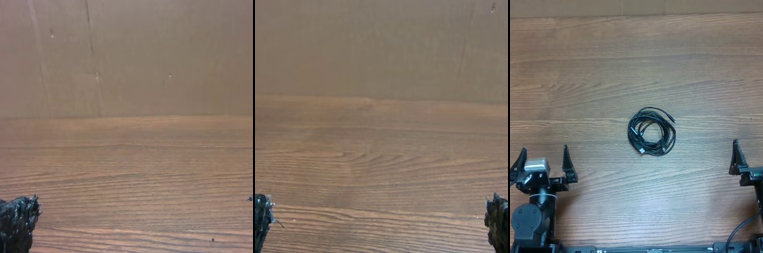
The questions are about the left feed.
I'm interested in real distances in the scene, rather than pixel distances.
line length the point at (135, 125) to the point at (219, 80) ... 10 inches
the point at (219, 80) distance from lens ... 22 inches
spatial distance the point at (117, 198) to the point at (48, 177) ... 6 inches
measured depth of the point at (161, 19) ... 21 inches
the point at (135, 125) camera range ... 23 inches
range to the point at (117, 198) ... 14 inches
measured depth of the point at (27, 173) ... 18 inches
